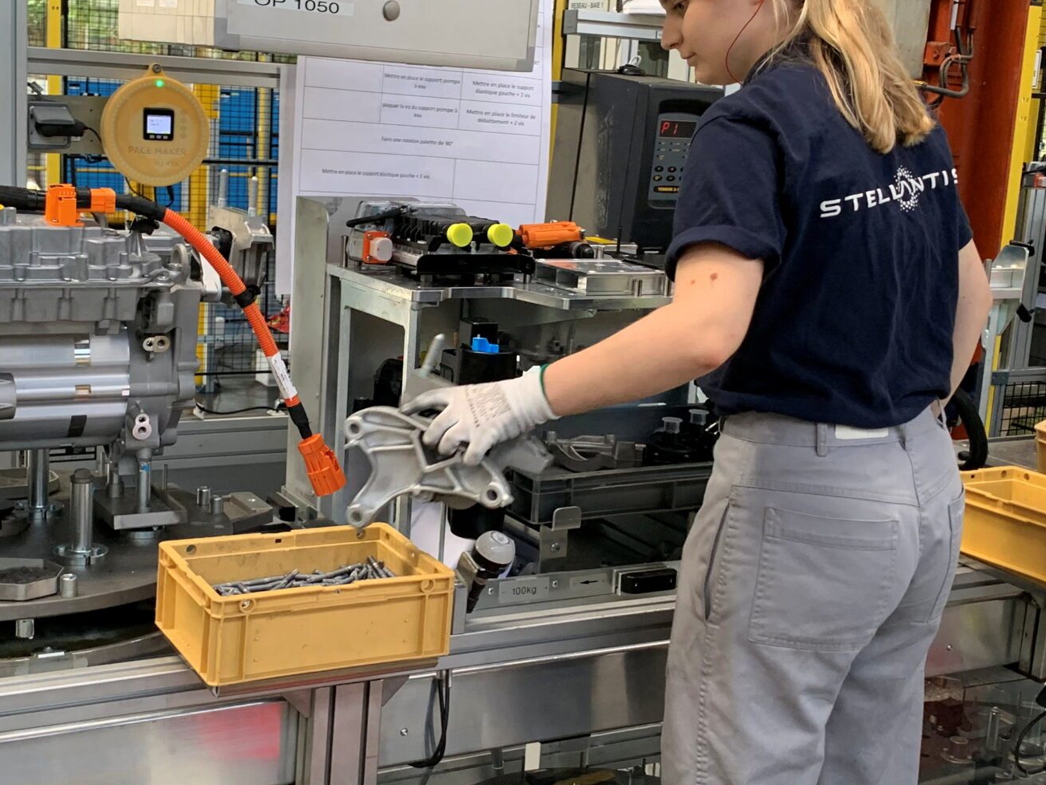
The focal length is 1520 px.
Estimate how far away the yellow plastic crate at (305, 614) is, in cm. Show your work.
Endpoints: (155, 617), (454, 587)
Real size ≈ 36.6 cm
Apparent size = √((454 - 155)² + (617 - 587)²) = 301 px
Depth = focal length · real size / apparent size = 1520 · 36.6 / 301 = 184.8 cm
